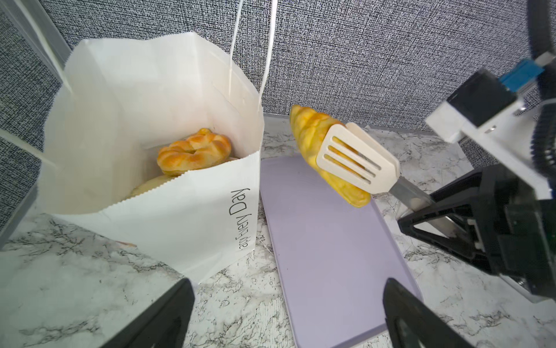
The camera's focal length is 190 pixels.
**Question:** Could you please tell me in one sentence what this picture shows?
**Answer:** A robot gripper holds a golden, croissant-like bread item over a lavender board, beside an open white paper bag with more bread inside.

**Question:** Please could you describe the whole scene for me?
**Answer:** On a white and grey marbled surface, an open white paper bag with bread items inside stands to the left of a flat lavender board. A robot gripper with a slotted, pale fingertip reaches in from the right, holding a golden bread item above the board. A dark grey textured panel forms the background.

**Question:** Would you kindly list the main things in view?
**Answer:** White paper bag, bread items, lavender board, robot gripper, marbled surface, grey textured wall

**Question:** Is the flat lavender tray located at x=331, y=240 at less than 20 centimetres from the camera?
**Answer:** No

**Question:** which is deeper the glossy golden-yellow toy croissant located at x=309, y=132 or the tall white paper bag located at x=180, y=211
**Answer:** The glossy golden-yellow toy croissant

